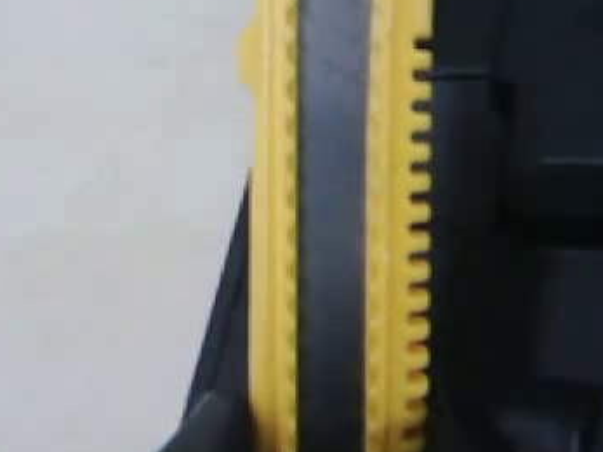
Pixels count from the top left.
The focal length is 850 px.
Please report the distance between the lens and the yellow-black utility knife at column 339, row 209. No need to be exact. around 0.11 m
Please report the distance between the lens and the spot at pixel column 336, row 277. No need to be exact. around 0.11 m
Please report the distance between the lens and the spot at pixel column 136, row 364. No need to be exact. around 0.21 m
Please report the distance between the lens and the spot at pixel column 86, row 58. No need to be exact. around 0.27 m
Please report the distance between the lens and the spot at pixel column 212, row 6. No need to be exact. around 0.26 m
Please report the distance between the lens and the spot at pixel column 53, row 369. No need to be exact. around 0.22 m
